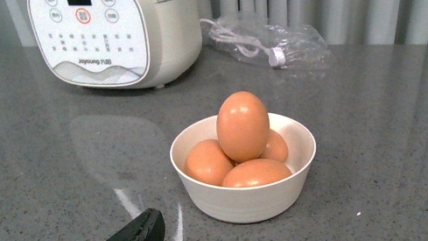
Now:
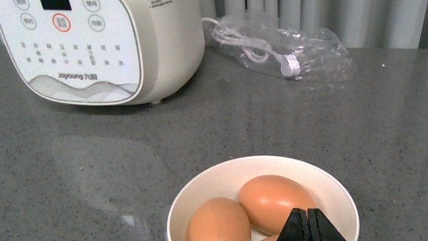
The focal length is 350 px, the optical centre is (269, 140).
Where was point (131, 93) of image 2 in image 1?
[139, 75]
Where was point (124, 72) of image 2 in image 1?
[134, 57]
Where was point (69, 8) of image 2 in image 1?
[90, 3]
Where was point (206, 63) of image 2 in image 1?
[203, 58]
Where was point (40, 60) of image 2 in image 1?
[64, 49]
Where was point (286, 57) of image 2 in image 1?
[273, 49]
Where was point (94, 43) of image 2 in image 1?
[110, 32]
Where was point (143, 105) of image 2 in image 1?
[149, 89]
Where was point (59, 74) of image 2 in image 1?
[79, 60]
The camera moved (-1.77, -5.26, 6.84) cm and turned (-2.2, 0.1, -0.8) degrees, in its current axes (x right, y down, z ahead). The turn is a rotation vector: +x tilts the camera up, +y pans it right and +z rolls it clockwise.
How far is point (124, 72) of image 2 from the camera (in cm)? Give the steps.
Match in image 1: (134, 57)
Lens distortion: small
Without the rotation = (134, 57) rotated by (2.2, -0.1, 0.8) degrees = (133, 41)
Shift in y = 41 − 72 = -31 px
Pixels from centre = 41 − 140 = -99 px
Depth = (focal length × move down − pixels from centre × move ahead) / shift = (350 × (-5.26) − (-99) × 6.84) / (-31) = (-1841 − (-677.16)) / (-31) = -1163.84 / (-31) = 37.5 cm
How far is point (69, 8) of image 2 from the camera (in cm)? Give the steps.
Match in image 1: (90, 3)
Lens distortion: small
Without the rotation = (90, 3) rotated by (2.2, -0.1, 0.8) degrees = (88, -15)
Shift in y = -15 − 8 = -23 px
Pixels from centre = -15 − 140 = -155 px
Depth = (focal length × move down − pixels from centre × move ahead) / shift = (350 × (-5.26) − (-155) × 6.84) / (-23) = (-1841 − (-1060.2)) / (-23) = -780.8 / (-23) = 33.9 cm
